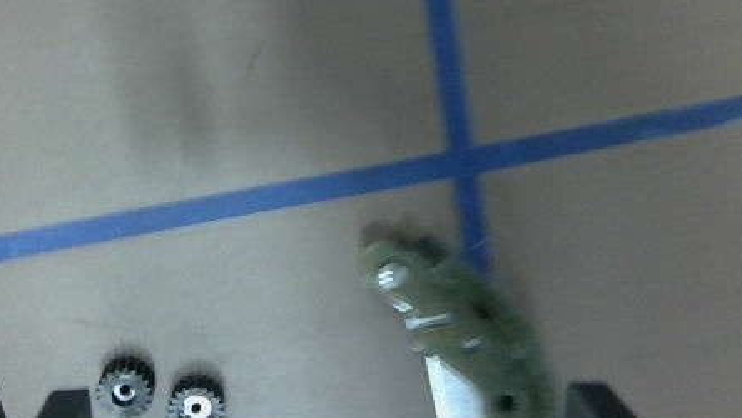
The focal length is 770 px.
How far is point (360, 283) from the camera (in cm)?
28.9
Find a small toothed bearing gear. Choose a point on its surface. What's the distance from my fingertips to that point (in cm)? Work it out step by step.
Where the fingertips would meet: at (323, 401), depth ≈ 16.0 cm
Small toothed bearing gear: at (127, 383), depth ≈ 28.5 cm
Forward = object depth - fingertip depth = 28.5 - 16.0 = 12.5 cm
Right of the fingertips ≈ -6.2 cm
Down from the fingertips ≈ 3.8 cm
Total distance = sqrt(forward^2 + right^2 + down^2) = sqrt(12.5^2 + (-6.2)^2 + 3.8^2) = 14.5 cm
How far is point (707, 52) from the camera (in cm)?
27.8
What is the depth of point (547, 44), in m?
0.277
